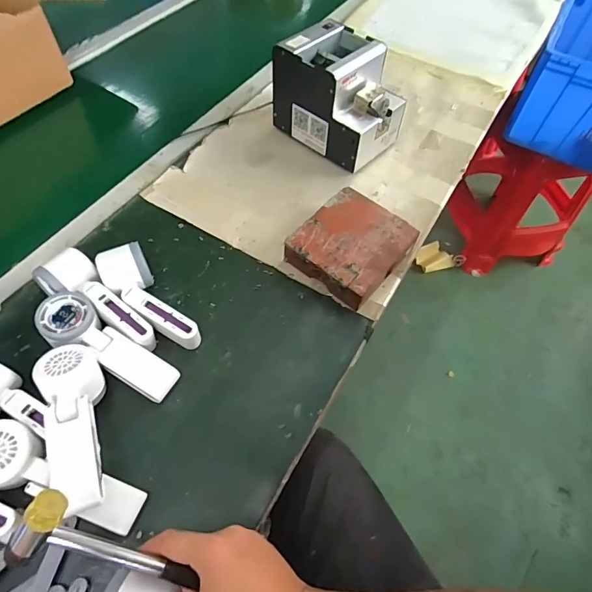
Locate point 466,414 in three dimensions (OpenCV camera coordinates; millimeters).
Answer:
(481, 334, 1181)

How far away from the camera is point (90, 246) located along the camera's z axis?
1.884ft

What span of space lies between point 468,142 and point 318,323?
1.496 feet

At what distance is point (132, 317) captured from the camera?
0.49 m

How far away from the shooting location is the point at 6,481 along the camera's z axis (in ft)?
1.27

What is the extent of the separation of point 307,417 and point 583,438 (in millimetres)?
1092

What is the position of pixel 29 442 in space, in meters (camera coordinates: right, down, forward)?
(-0.254, 0.139, 0.399)

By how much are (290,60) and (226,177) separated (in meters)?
0.20

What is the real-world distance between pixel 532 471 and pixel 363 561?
877 millimetres

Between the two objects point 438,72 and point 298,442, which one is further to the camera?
point 438,72

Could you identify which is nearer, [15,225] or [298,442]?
[298,442]

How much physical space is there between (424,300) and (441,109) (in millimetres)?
706

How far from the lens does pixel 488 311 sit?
1423 millimetres

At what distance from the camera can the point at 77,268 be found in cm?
51.2

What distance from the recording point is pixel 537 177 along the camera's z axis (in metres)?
1.18

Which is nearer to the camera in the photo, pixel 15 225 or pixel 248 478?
pixel 248 478

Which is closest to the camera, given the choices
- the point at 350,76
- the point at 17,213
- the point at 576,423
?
the point at 350,76

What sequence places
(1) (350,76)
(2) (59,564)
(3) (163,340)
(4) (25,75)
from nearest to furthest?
(2) (59,564)
(3) (163,340)
(1) (350,76)
(4) (25,75)

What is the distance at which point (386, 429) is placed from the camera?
120.1 centimetres

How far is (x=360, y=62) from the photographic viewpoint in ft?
2.00

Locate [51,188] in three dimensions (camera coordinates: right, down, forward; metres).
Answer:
(-0.486, -0.214, 0.831)

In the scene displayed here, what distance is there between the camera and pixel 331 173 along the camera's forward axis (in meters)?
0.68

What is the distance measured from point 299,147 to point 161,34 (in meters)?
0.90
